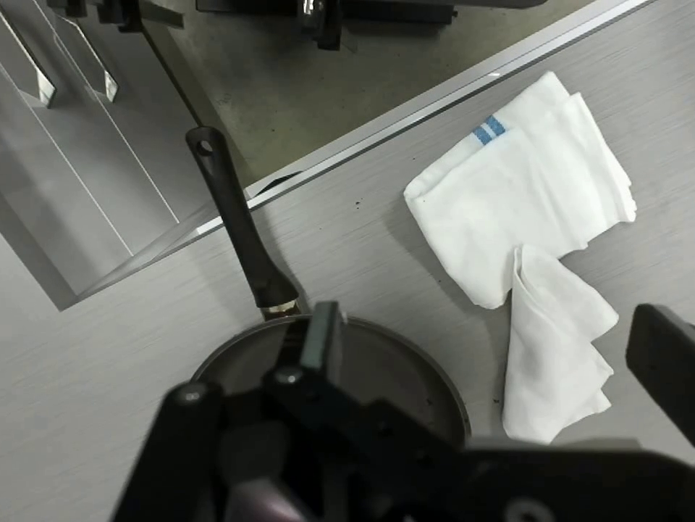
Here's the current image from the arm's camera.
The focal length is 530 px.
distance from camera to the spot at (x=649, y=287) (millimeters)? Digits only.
542

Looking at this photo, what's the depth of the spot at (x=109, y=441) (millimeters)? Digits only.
664

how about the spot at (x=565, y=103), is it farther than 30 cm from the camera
Yes

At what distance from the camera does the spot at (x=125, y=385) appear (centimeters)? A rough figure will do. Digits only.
64

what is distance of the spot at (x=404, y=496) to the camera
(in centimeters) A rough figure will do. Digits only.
8

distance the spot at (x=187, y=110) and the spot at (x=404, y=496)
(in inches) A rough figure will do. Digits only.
55

